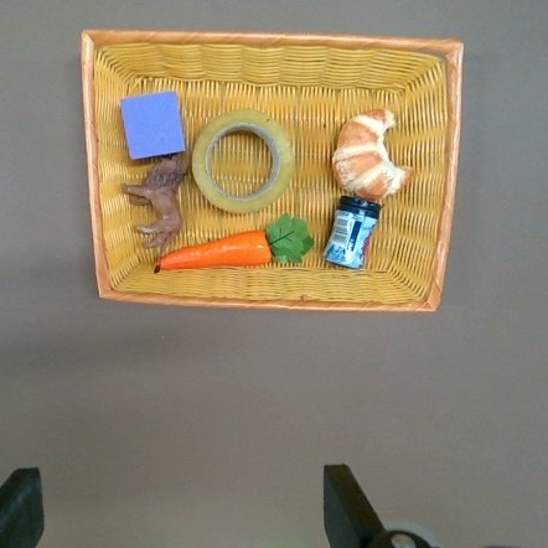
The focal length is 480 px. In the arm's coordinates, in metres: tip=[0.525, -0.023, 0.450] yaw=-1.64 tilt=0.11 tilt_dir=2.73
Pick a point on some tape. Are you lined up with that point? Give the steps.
Tape: at (242, 120)
Spot straight below the gripper: (217, 270)
Error right in the picture ≈ 0.030 m
Error up in the picture ≈ 0.171 m
Picture right, in the arm's axes = (cos(yaw), sin(yaw)) = (cos(-1.64), sin(-1.64)) = (-0.069, -0.998)
Picture up, in the arm's axes = (-sin(yaw), cos(yaw)) = (0.998, -0.069)
Move = error right × picture right + error up × picture up = 0.030 × (-0.069, -0.998) + 0.171 × (0.998, -0.069) = (0.169, -0.042) m
Target = tip + move = (0.525, -0.023) + (0.169, -0.042) = (0.694, -0.065) m
Length of the move = √(0.169² + (-0.042)²) = 0.174 m
Lined up (within 0.02 m)? 0.174 ≥ 0.02, so no
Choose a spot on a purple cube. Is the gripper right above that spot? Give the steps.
Purple cube: at (151, 117)
Spot straight below the gripper: (217, 270)
Error right in the picture ≈ -0.065 m
Error up in the picture ≈ 0.171 m
Picture right, in the arm's axes = (cos(yaw), sin(yaw)) = (cos(-1.64), sin(-1.64)) = (-0.069, -0.998)
Picture up, in the arm's axes = (-sin(yaw), cos(yaw)) = (0.998, -0.069)
Move = error right × picture right + error up × picture up = -0.065 × (-0.069, -0.998) + 0.171 × (0.998, -0.069) = (0.175, 0.053) m
Target = tip + move = (0.525, -0.023) + (0.175, 0.053) = (0.700, 0.030) m
Length of the move = √(0.175² + 0.053²) = 0.183 m
Lined up (within 0.02 m)? 0.183 ≥ 0.02, so no
